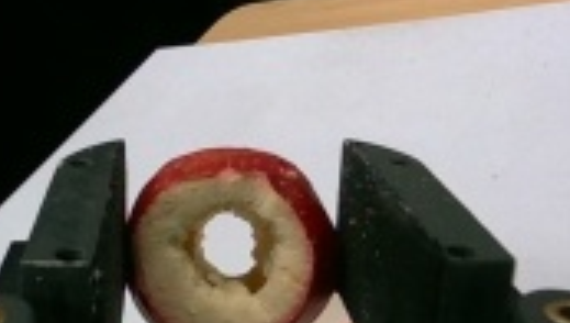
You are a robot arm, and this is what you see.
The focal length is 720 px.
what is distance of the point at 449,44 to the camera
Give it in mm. Around 420mm
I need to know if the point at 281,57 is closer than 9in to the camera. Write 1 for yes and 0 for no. 0
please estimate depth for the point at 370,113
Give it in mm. Around 403mm
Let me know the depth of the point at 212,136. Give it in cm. Around 46.1cm
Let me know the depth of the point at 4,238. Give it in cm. Around 47.5cm
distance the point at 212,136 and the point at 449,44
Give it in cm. Around 15.2cm
